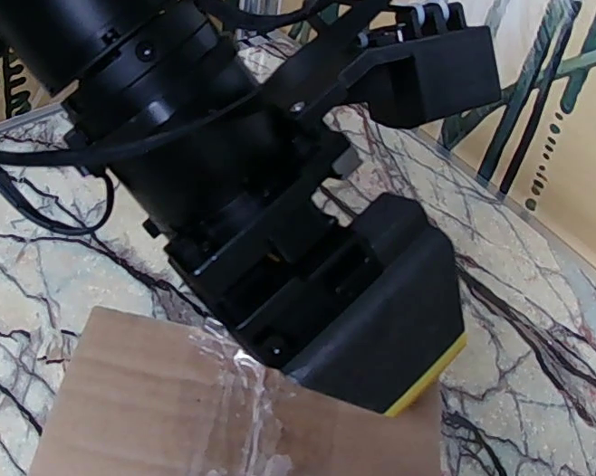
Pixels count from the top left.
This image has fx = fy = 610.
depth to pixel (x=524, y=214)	55.3 cm
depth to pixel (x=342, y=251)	16.7 cm
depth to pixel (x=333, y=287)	16.7 cm
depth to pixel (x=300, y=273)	16.5 cm
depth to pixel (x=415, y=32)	21.3 cm
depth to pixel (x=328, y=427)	19.7 cm
